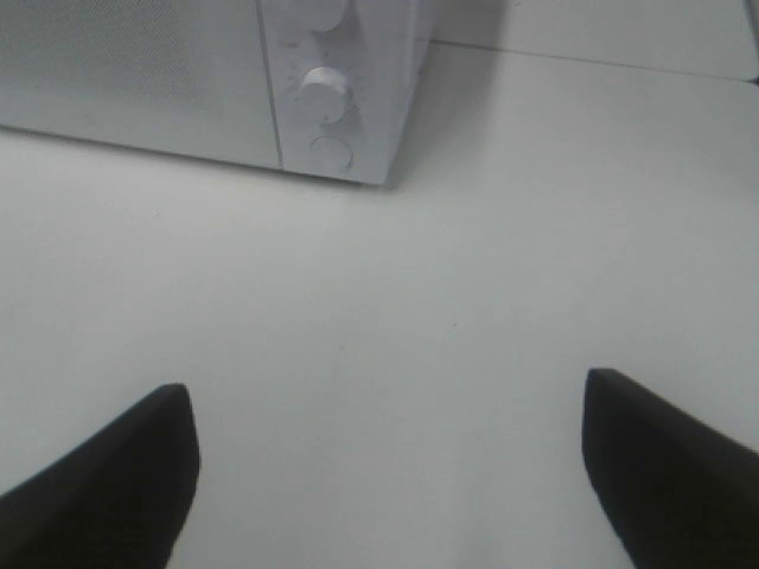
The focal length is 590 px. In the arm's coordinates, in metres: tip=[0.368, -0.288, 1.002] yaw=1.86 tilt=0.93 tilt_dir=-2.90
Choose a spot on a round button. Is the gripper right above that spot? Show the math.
Round button: at (325, 95)
Spot straight below the gripper: (337, 562)
Gap right in the image ≈ -0.020 m
Gap up in the image ≈ 0.295 m
Image right, in the arm's axes = (cos(yaw), sin(yaw)) = (cos(1.86), sin(1.86)) = (-0.285, 0.958)
Image up, in the arm's axes = (-sin(yaw), cos(yaw)) = (-0.958, -0.285)
Move = gap right × image right + gap up × image up = -0.020 × (-0.285, 0.958) + 0.295 × (-0.958, -0.285) = (-0.277, -0.103) m
Target = tip + move = (0.368, -0.288) + (-0.277, -0.103) = (0.091, -0.391) m
Distance to move = √((-0.277)² + (-0.103)²) = 0.296 m
Lined up (within 0.02 m)? 0.296 ≥ 0.02, so no
